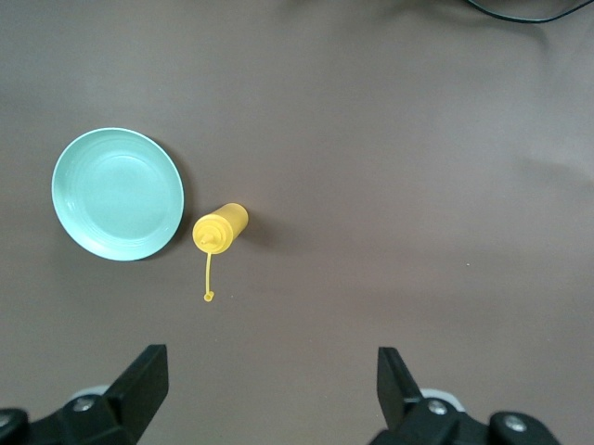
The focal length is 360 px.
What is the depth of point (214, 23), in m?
0.511
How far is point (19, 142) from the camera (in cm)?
54.6
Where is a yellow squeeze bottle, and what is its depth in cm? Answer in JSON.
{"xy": [215, 231], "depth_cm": 40.4}
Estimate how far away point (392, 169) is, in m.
0.542
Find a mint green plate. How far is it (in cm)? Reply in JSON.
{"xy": [116, 183], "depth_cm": 54.8}
